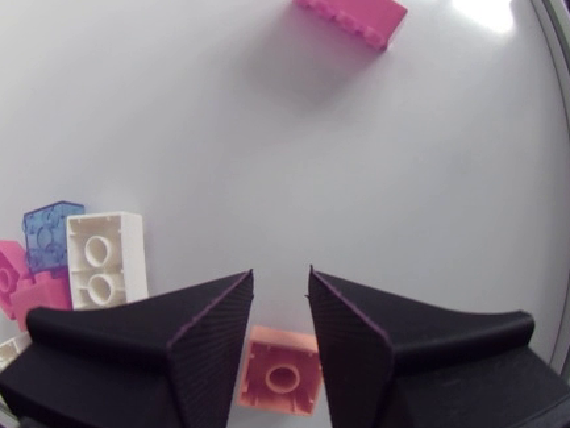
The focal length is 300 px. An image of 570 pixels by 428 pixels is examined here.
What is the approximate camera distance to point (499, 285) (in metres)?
0.131

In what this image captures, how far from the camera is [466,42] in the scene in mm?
145

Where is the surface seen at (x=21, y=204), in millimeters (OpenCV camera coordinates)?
(-156, -3, 127)

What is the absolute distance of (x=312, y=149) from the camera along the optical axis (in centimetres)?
13.4

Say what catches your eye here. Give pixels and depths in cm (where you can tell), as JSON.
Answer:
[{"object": "orange brick", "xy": [281, 370], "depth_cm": 10.7}, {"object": "clear blue brick", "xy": [51, 231]}, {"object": "white brick", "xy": [107, 258], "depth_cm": 10.6}]

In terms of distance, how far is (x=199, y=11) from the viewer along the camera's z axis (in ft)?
0.458

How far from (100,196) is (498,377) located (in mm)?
163

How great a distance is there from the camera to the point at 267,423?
12.2 cm

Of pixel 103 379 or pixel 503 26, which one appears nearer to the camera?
pixel 103 379

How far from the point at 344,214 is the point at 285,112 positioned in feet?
0.179

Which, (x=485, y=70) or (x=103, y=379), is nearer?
(x=103, y=379)

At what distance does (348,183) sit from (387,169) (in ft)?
0.069

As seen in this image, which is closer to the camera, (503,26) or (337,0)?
(337,0)

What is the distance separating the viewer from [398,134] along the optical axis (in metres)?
0.136

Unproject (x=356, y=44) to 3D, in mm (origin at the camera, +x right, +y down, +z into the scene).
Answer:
(39, -91, 140)

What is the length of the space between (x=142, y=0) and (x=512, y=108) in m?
0.248

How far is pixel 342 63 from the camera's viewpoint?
0.139m

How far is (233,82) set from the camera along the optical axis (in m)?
0.136
